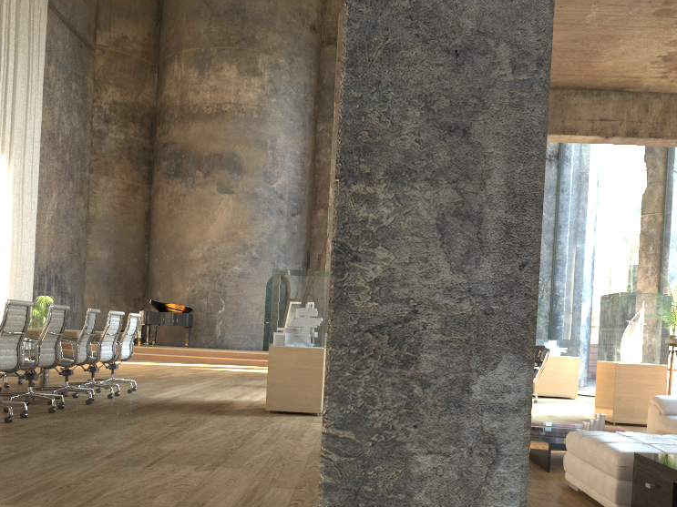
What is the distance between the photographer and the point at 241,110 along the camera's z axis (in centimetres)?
2354

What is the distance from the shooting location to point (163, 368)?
1680 cm

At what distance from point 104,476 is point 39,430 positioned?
1990 mm

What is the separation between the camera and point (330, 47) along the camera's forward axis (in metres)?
25.6

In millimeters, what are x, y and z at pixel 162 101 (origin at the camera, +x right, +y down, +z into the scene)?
(-5299, -4537, 24674)

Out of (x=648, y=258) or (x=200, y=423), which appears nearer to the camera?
(x=200, y=423)

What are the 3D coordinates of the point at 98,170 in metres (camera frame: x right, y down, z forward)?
(-7.05, -2.41, 23.82)

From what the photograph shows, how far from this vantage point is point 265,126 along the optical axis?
77.8 ft

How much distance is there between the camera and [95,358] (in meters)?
9.55

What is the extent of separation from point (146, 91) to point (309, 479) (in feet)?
72.6

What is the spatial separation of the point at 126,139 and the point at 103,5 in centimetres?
387

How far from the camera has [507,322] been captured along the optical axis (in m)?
1.71

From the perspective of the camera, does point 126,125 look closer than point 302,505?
No

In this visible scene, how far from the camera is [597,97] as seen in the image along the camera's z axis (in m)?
9.57

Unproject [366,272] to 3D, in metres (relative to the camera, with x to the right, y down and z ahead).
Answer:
(0.06, 0.04, 1.73)

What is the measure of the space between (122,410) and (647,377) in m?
5.88

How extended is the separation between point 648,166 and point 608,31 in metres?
6.67

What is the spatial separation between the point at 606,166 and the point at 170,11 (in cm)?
1376

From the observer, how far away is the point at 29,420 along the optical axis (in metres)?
6.65

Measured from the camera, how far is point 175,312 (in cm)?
2235

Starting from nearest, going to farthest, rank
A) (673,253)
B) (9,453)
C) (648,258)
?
(9,453)
(648,258)
(673,253)

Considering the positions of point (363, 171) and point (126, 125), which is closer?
point (363, 171)

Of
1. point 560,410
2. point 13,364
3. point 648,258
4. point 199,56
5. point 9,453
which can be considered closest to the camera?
point 9,453
